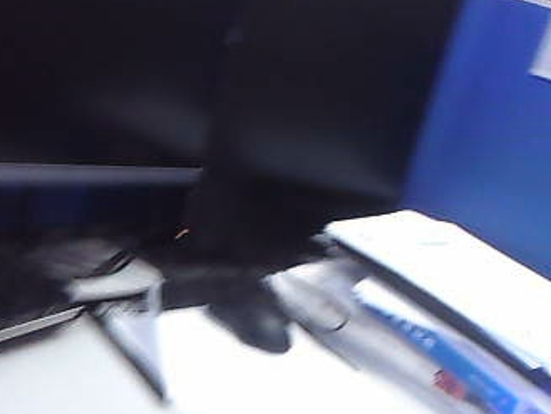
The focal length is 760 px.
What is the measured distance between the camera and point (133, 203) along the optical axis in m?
1.048

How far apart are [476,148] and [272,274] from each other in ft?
1.484

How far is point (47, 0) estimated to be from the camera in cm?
70.2

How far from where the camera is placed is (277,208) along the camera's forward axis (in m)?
1.010

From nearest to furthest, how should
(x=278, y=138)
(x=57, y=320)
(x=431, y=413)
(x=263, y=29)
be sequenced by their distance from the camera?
1. (x=57, y=320)
2. (x=431, y=413)
3. (x=263, y=29)
4. (x=278, y=138)

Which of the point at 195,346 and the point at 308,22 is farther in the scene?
the point at 308,22

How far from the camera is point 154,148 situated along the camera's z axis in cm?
86.5

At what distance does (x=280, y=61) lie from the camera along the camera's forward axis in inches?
36.31

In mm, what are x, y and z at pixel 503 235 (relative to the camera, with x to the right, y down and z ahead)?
(367, 46, 1206)

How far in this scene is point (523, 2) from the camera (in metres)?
1.161

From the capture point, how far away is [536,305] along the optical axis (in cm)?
86.0

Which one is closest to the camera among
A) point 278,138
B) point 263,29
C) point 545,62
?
point 263,29

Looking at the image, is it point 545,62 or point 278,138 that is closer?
point 278,138

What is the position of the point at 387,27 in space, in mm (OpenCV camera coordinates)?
(149, -237, 1016)

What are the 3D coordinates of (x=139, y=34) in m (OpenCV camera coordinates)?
(-0.136, -0.174, 0.794)

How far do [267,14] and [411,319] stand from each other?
0.382 m

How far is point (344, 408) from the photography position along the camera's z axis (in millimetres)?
754

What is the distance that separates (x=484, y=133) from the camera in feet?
3.957

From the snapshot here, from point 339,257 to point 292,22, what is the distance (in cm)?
28.3

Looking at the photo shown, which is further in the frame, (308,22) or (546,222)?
(546,222)

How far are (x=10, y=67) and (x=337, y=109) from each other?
446 millimetres

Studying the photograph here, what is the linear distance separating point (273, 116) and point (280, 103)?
0.060 ft

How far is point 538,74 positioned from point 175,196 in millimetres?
582
